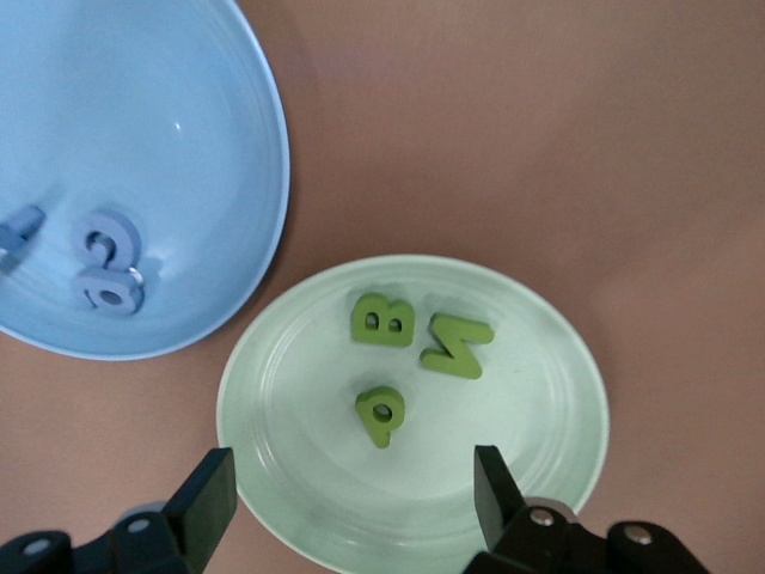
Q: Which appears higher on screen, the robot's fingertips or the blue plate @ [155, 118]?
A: The blue plate @ [155, 118].
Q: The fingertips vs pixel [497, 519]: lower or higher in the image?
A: Higher.
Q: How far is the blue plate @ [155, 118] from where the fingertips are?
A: 17.5 centimetres.
